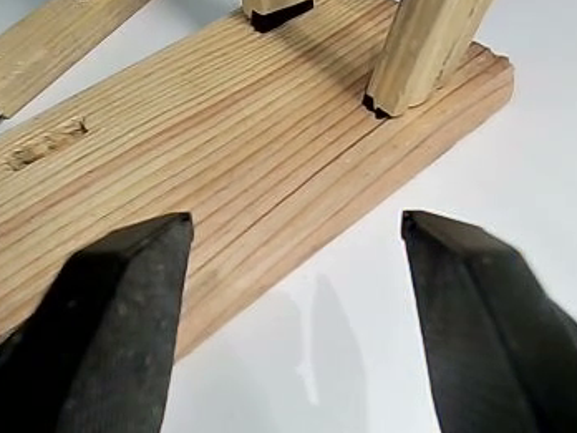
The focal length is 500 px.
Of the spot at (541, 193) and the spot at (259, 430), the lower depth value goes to the spot at (259, 430).
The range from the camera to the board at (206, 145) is 209 millimeters.
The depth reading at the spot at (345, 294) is 194 millimeters.
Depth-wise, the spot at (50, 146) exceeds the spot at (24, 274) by 42 millimeters.
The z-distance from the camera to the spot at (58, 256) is 187 millimeters.
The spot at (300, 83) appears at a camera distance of 223 millimeters.
